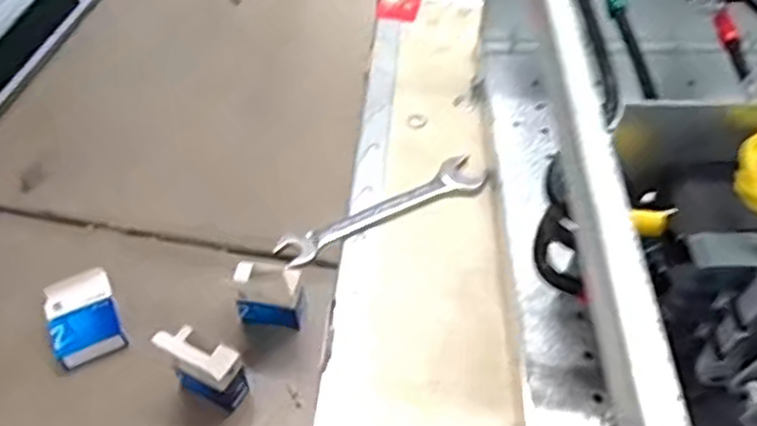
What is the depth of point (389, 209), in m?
0.45
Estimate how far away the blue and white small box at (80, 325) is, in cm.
93.2
